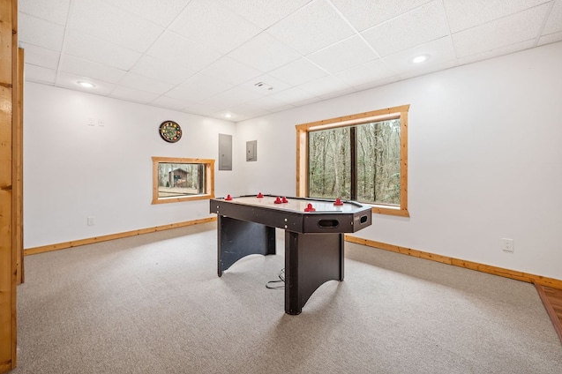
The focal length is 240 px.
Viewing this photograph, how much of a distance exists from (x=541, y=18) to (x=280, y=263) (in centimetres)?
360

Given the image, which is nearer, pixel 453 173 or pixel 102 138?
pixel 453 173

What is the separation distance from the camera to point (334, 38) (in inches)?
96.8

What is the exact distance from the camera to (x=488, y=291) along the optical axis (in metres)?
2.47

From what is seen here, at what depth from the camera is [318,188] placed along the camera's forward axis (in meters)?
5.04

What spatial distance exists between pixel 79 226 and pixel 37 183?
0.86 meters

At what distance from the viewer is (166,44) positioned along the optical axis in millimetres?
2565

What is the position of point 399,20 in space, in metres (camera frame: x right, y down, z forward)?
(1.08, -1.51, 2.18)

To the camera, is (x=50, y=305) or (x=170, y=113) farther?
(x=170, y=113)

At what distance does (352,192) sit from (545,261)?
2.50 m

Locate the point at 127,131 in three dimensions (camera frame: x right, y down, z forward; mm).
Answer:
(-2884, -1036, 4499)

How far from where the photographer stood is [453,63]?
9.95 ft

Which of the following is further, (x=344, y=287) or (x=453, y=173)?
(x=453, y=173)

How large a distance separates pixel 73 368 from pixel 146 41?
2.84m

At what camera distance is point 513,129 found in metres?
2.75

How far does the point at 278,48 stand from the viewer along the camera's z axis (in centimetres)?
265

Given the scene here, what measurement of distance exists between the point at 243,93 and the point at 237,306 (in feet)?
11.0

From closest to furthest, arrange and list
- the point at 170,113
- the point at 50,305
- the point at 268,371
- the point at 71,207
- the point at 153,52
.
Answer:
the point at 268,371
the point at 50,305
the point at 153,52
the point at 71,207
the point at 170,113

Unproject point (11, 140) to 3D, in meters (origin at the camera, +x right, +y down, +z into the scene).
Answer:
(-1.65, -0.28, 1.47)

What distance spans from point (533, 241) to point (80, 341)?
14.3ft

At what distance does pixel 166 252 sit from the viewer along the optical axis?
3612mm

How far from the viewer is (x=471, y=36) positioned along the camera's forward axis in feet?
7.99

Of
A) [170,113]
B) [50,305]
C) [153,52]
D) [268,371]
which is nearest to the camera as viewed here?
[268,371]
